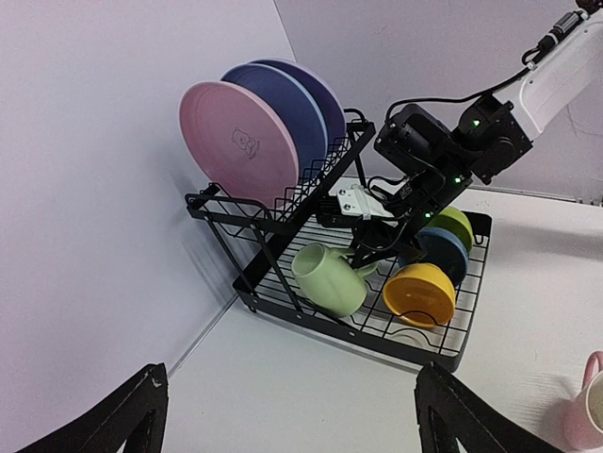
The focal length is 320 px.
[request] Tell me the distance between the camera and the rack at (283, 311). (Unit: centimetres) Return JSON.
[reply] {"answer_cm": 51.4}
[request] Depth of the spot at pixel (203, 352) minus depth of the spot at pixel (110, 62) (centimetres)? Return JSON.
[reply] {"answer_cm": 14.6}
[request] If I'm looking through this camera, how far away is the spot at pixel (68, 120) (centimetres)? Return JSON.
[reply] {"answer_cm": 37.9}
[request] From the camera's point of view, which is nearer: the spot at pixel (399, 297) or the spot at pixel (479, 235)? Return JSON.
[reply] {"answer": "spot at pixel (399, 297)"}
